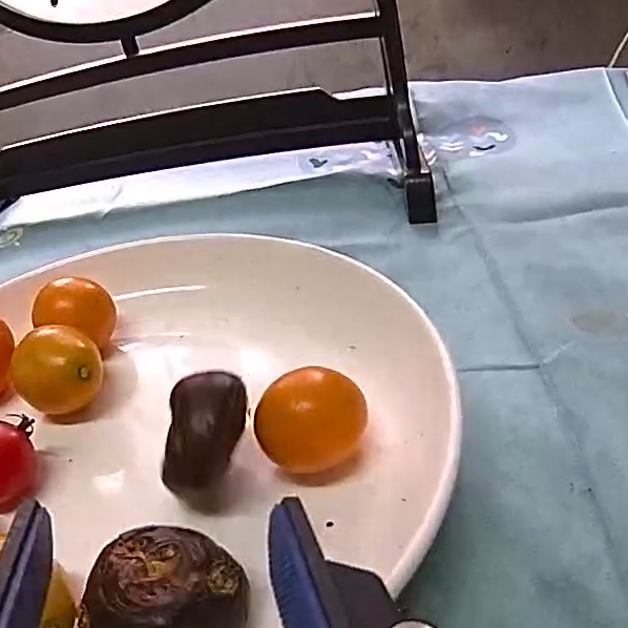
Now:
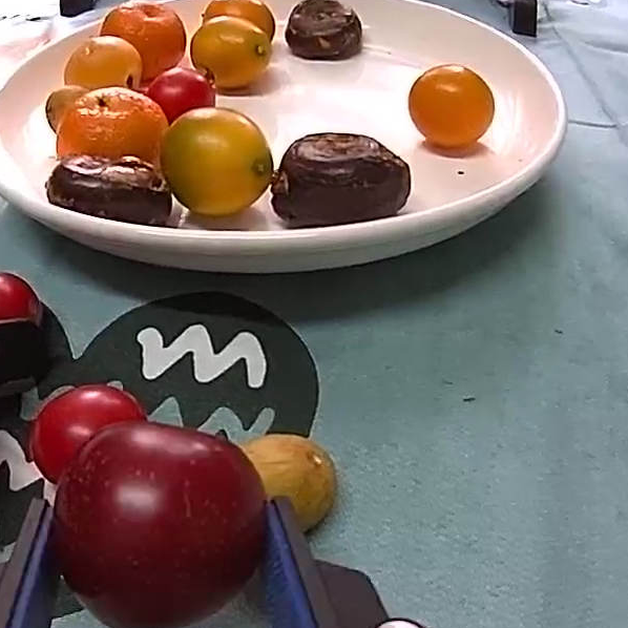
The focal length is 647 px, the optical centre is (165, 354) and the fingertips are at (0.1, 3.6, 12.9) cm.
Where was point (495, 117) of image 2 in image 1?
[368, 420]
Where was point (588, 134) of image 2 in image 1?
[506, 388]
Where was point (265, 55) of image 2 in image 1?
[92, 374]
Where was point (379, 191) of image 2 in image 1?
out of view
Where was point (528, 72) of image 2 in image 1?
[411, 331]
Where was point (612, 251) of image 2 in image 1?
[533, 595]
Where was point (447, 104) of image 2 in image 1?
[304, 427]
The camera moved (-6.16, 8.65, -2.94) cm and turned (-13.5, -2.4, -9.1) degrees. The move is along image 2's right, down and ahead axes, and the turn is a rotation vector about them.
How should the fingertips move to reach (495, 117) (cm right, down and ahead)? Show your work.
Match in image 1: (368, 420)
Lens distortion: too large to triangulate
Estimated depth ≈ 24.8 cm
Right of the camera ≈ 14.7 cm
Down from the camera ≈ -10.6 cm
From the fingertips = (right, down, depth) − fingertips = (14.7, -10.6, 24.8) − (0.1, 3.6, 12.9) = (14.6, -14.2, 11.9) cm
Would closing now pinch that exact spot? no
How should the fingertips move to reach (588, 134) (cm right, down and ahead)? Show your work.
Match in image 1: (506, 388)
Lens distortion: too large to triangulate
Estimated depth ≈ 24.5 cm
Right of the camera ≈ 20.0 cm
Down from the camera ≈ -10.4 cm
From the fingertips = (right, down, depth) − fingertips = (20.0, -10.4, 24.5) − (0.1, 3.6, 12.9) = (19.9, -14.0, 11.6) cm
Would closing now pinch that exact spot? no
